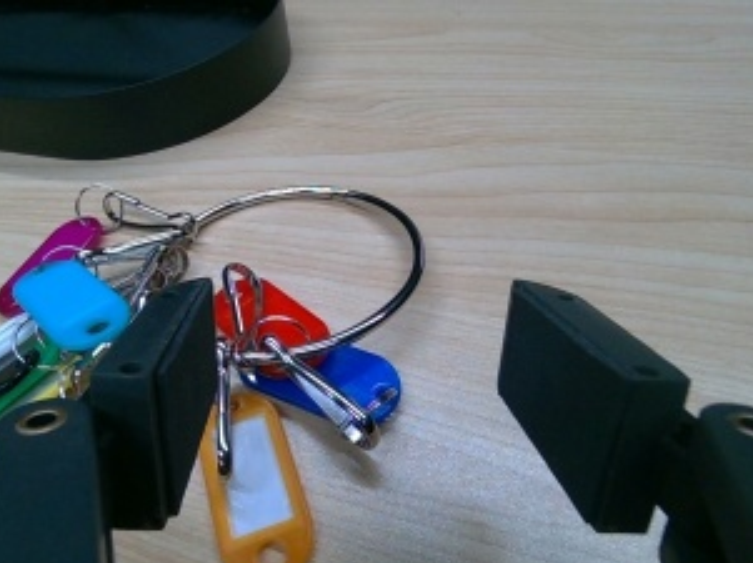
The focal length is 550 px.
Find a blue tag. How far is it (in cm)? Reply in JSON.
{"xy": [78, 309], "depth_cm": 15.1}
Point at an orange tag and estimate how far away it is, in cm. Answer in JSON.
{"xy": [258, 504], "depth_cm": 12.5}
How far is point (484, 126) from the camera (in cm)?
21.7
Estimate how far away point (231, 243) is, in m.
0.190
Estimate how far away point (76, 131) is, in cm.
22.7
